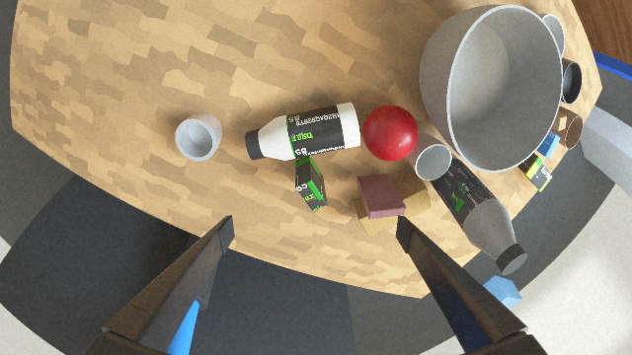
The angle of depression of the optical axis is 57°.
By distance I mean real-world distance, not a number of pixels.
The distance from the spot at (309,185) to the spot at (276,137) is 5.6 centimetres.
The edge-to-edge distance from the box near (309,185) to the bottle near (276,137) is 1.2 centimetres.
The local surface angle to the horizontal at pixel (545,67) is 87°.
